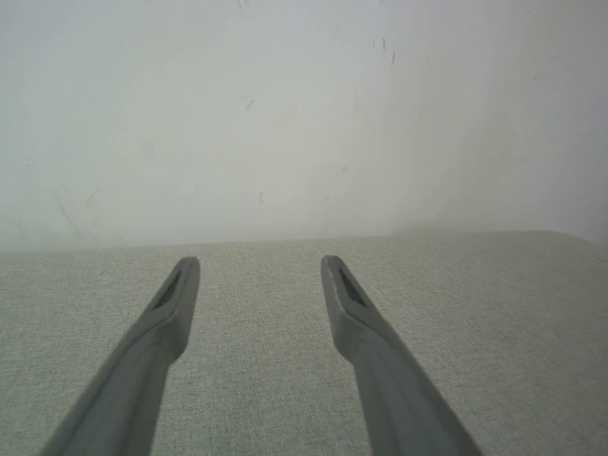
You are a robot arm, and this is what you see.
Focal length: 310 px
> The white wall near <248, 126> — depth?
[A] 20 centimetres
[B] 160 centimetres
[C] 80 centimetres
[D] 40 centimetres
[D]
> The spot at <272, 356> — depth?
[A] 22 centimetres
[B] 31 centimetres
[A]
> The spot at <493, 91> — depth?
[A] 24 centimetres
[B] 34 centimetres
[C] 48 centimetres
[C]
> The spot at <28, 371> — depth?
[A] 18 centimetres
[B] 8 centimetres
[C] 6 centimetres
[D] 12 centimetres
[A]
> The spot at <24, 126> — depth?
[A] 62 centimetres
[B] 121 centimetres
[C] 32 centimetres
[C]
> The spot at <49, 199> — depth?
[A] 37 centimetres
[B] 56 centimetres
[A]
